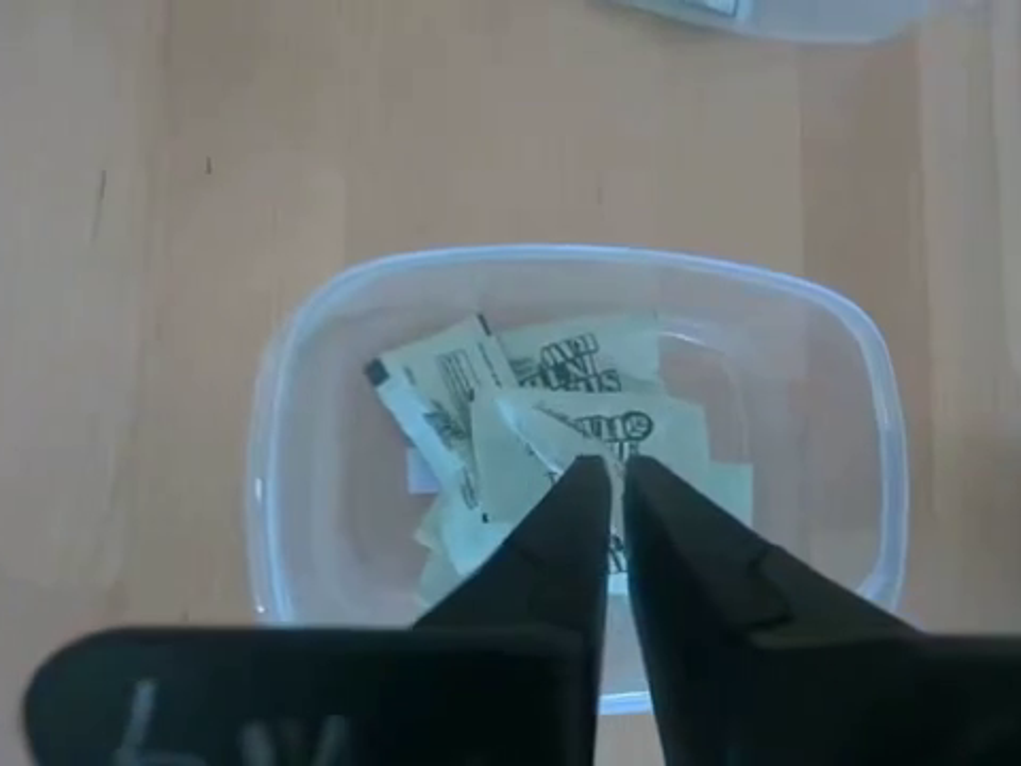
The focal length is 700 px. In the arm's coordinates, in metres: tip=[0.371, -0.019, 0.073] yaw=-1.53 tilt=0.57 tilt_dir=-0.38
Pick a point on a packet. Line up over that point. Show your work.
Packet: pixel (545, 435)
Spot straight below the gripper: (511, 494)
Error right in the picture ≈ 0.003 m
Error up in the picture ≈ 0.014 m
Picture right, in the arm's axes = (cos(yaw), sin(yaw)) = (cos(-1.53), sin(-1.53)) = (0.041, -0.999)
Picture up, in the arm's axes = (-sin(yaw), cos(yaw)) = (0.999, 0.041)
Move = error right × picture right + error up × picture up = 0.003 × (0.041, -0.999) + 0.014 × (0.999, 0.041) = (0.014, -0.002) m
Target = tip + move = (0.371, -0.019) + (0.014, -0.002) = (0.385, -0.021) m
Distance to move = √(0.014² + (-0.002)²) = 0.014 m
Lined up already (within 0.02 m)? 0.014 < 0.02, so yes
